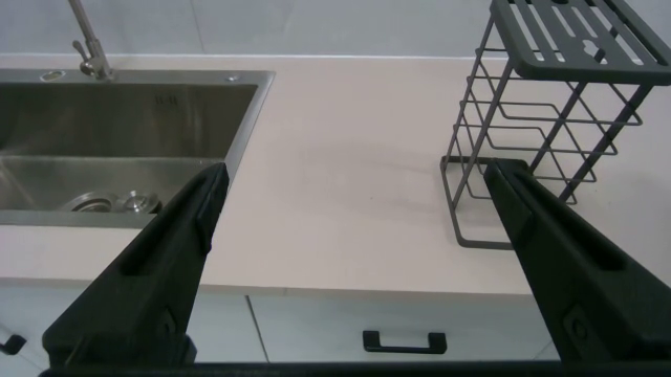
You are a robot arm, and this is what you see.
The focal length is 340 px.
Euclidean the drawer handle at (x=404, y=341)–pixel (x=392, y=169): 20.9 centimetres
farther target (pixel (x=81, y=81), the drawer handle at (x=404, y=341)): pixel (x=81, y=81)
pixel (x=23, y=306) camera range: 35.5 centimetres
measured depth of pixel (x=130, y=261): 8.0 centimetres
